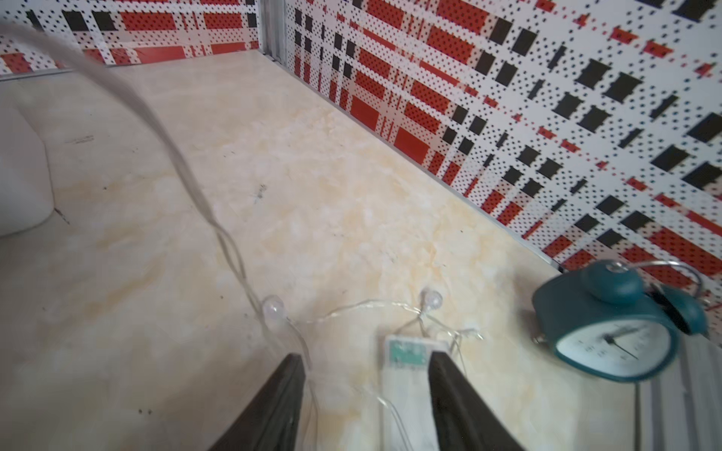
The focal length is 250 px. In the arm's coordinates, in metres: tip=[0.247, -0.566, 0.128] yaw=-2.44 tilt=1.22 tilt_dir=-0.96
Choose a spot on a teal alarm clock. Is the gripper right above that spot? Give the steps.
Teal alarm clock: pixel (613, 323)
Where the gripper would land: (328, 415)
Gap right in the image ~ 0.206 m
Gap up in the image ~ 0.050 m
Image right, in the arm's axes = (cos(yaw), sin(yaw)) = (cos(-2.44), sin(-2.44)) = (-0.764, -0.645)
Image up, in the arm's axes = (-sin(yaw), cos(yaw)) = (0.645, -0.764)
Move = gap right * image right + gap up * image up = 0.206 * (-0.764, -0.645) + 0.050 * (0.645, -0.764) = (-0.125, -0.171) m
New position = tip + move = (0.247, -0.566) + (-0.125, -0.171) = (0.122, -0.737) m
Distance to move = sqrt((-0.125)**2 + (-0.171)**2) = 0.212 m
Lined up (within 0.02 m)? 0.212 >= 0.02, so no
